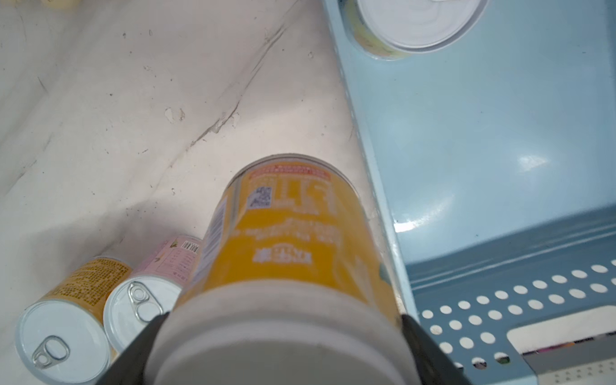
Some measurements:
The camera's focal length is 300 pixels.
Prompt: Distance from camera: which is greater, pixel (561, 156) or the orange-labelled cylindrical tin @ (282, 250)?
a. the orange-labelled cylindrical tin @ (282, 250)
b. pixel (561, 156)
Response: b

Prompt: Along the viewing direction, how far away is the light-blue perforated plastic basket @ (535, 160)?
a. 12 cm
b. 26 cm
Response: b

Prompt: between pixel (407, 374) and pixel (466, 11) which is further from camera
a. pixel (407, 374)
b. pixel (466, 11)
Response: b

